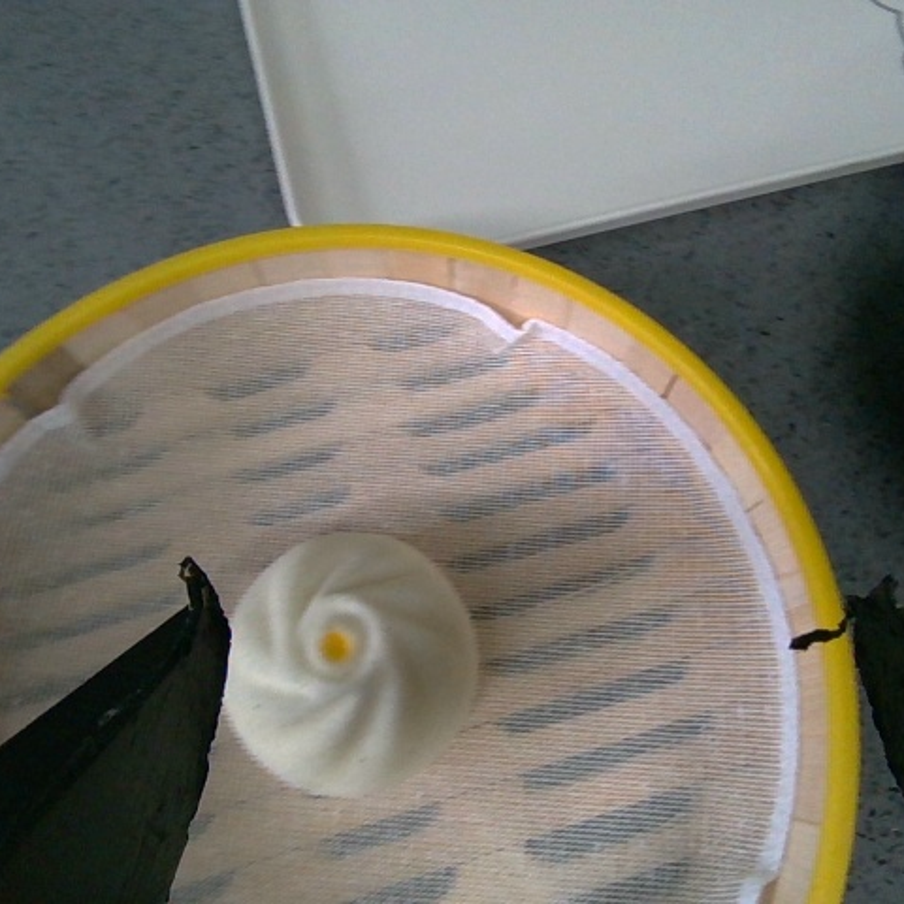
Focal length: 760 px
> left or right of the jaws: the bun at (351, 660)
Left, as far as I can tell.
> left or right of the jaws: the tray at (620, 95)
Right, as far as I can tell.
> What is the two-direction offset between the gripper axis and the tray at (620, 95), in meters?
Go 0.052 m to the right and 0.047 m up.
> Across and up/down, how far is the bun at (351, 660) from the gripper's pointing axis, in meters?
The sideways and vertical offset from the gripper's axis to the bun at (351, 660) is 0.033 m to the left and 0.041 m down.
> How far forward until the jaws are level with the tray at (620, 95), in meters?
Something like 0.256 m.
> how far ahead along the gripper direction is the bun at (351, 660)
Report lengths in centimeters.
3.4 cm or so.
